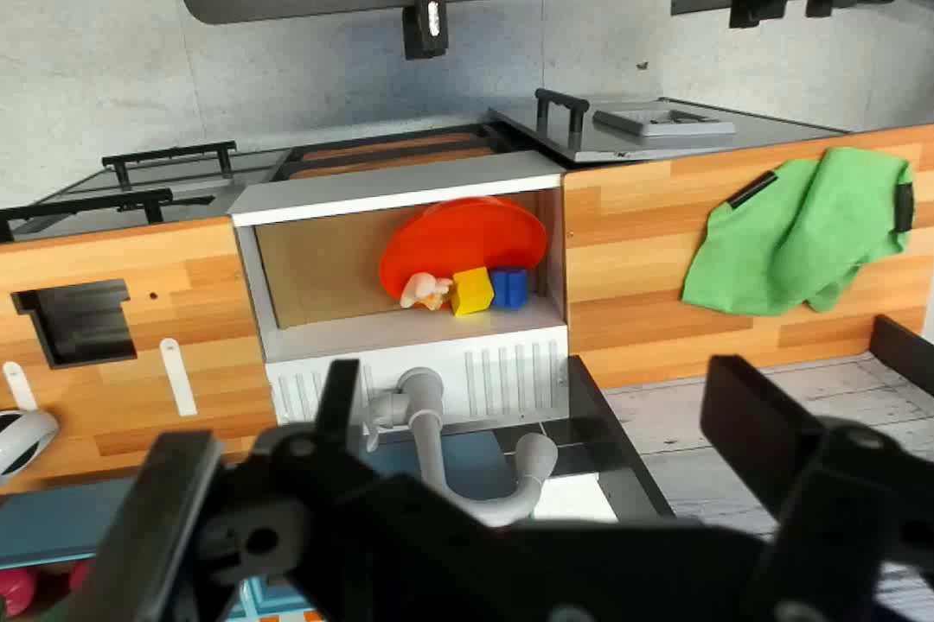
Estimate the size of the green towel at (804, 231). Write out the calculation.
Real size ≈ 21.3 cm
Endpoints: (707, 228), (908, 236)
Size in pixels = sqrt((908 - 707)^2 + (236 - 228)^2) = 201 px
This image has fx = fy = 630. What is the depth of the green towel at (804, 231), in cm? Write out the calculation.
Depth = focal length * real size / size in pixels = 630 * 21.3 / 201 = 66.8 cm
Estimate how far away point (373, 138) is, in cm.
118.7
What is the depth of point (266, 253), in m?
0.71
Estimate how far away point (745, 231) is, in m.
0.66
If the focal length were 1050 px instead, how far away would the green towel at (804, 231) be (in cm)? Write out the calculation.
Depth = focal length * real size / size in pixels = 1050 * 21.3 / 201 = 111.3 cm
